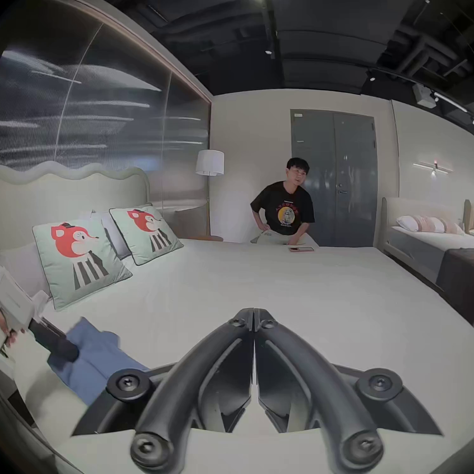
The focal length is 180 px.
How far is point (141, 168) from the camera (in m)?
1.417
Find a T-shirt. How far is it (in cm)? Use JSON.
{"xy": [287, 210], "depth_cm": 158.3}
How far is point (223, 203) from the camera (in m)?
2.872
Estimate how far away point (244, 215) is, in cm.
286.6
